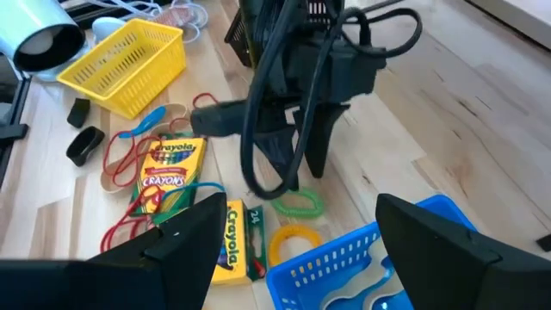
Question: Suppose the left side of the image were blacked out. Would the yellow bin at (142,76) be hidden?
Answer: yes

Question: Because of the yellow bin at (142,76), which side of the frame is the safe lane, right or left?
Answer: right

